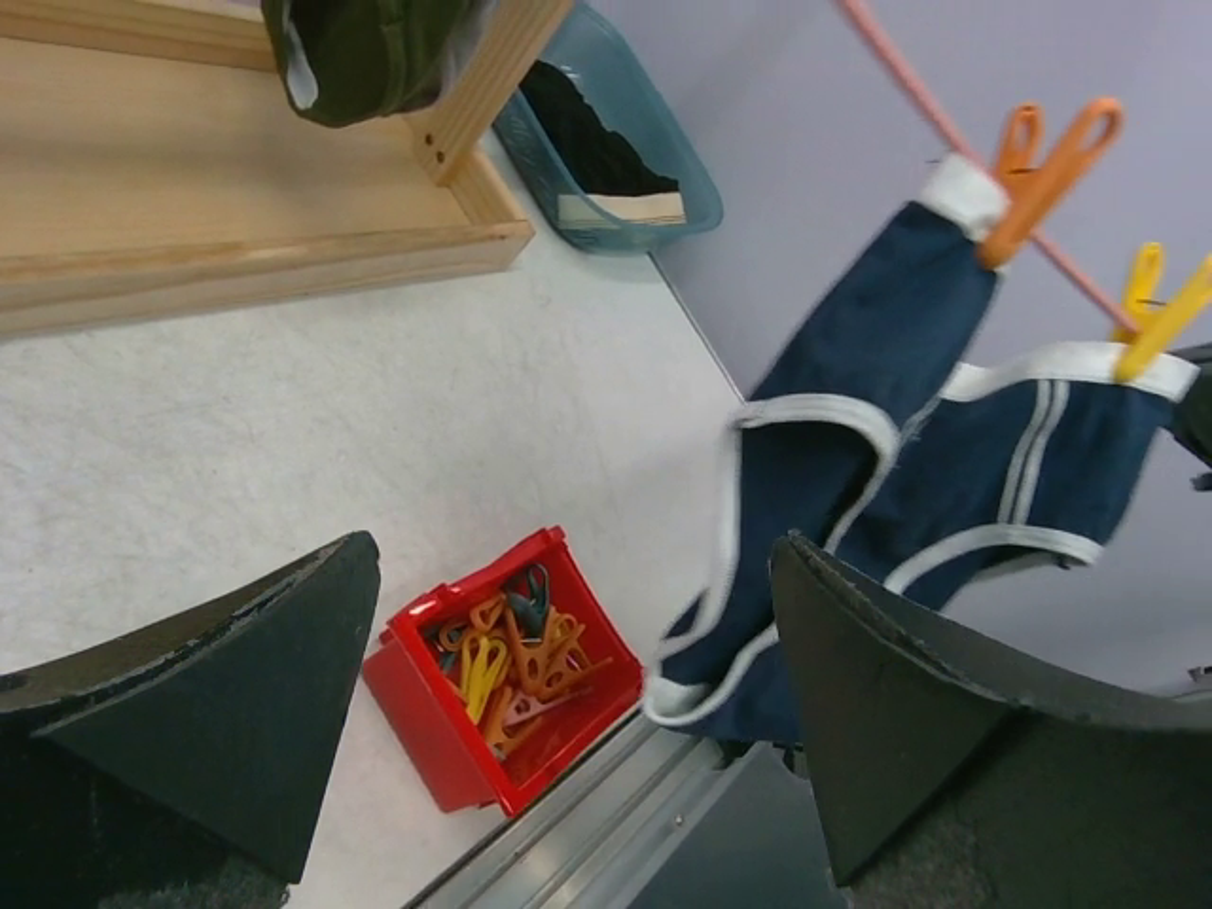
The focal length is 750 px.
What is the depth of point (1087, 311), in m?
0.71
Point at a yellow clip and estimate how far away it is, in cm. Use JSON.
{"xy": [1159, 322], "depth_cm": 29.1}
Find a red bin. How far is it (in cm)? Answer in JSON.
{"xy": [461, 771], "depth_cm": 40.1}
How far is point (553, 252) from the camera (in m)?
0.78
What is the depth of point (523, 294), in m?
0.72
